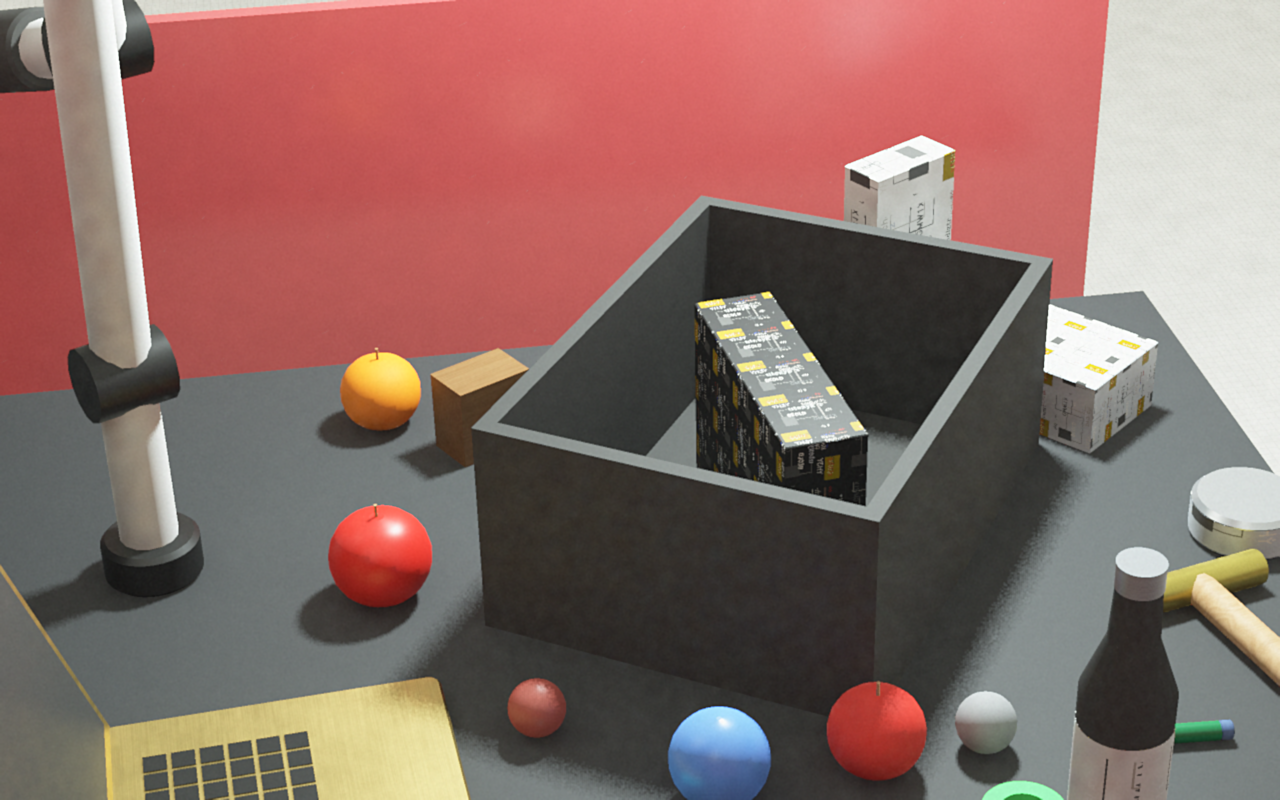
Prompt: camera to the ball at <719, 756> distance pls
I need it in meters.
Response: 1.47m

Prompt: Is the hammer at <1224, 607> nearer the camera than the point at <486, 81>, or is it the reverse?
Response: the hammer at <1224, 607>

Prompt: Report the point-to-point distance between the ball at <719, 756> and the point at <361, 8>. I need it in meters.
Response: 0.88m

